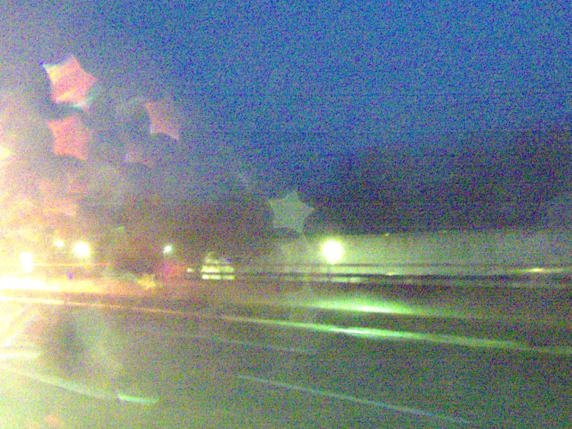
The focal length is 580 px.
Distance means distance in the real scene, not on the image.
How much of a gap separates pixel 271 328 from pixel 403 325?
293 cm

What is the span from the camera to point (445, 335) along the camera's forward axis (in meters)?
8.66

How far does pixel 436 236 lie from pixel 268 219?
25975 millimetres

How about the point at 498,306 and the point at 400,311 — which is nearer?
the point at 498,306

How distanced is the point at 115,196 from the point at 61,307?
2330 cm

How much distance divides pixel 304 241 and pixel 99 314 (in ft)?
204

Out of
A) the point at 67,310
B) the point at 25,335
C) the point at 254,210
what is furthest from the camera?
the point at 254,210

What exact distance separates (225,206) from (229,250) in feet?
13.7

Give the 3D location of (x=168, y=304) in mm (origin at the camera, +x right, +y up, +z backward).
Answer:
(-2776, -2091, -14082)

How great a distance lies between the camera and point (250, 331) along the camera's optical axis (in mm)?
10972

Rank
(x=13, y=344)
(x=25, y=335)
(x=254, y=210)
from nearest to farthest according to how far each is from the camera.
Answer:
(x=13, y=344) < (x=25, y=335) < (x=254, y=210)

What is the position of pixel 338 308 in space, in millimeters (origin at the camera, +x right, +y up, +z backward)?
(949, -1651, -10383)

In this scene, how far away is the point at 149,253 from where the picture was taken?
69.8 meters

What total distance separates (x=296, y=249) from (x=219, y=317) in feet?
210

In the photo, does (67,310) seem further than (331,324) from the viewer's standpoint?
Yes

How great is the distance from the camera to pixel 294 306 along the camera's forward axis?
11.1 metres

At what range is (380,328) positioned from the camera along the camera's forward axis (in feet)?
31.2

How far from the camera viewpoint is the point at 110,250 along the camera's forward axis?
80046 millimetres

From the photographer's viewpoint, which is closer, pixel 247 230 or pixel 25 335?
pixel 25 335

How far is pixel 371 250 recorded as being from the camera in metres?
73.8

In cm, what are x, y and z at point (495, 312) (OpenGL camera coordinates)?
(306, -139, -822)

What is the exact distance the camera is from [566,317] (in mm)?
7550

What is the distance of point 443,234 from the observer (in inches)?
2808
